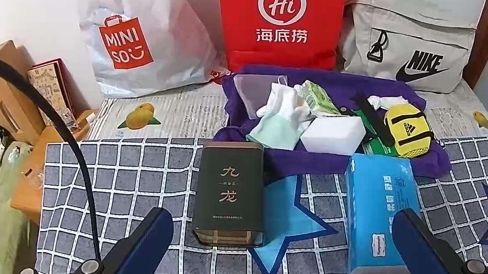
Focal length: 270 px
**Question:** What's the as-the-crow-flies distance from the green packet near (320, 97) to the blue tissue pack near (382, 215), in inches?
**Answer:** About 8.5 in

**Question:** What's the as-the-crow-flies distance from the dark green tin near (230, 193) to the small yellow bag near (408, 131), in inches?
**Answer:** About 11.8 in

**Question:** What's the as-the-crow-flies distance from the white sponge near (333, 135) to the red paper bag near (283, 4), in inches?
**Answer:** About 9.9 in

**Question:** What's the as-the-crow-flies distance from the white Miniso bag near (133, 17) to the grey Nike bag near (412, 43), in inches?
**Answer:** About 20.1 in

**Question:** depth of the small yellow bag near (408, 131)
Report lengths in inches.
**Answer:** About 15.9 in

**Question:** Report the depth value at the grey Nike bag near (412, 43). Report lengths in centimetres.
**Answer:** About 46.5 cm

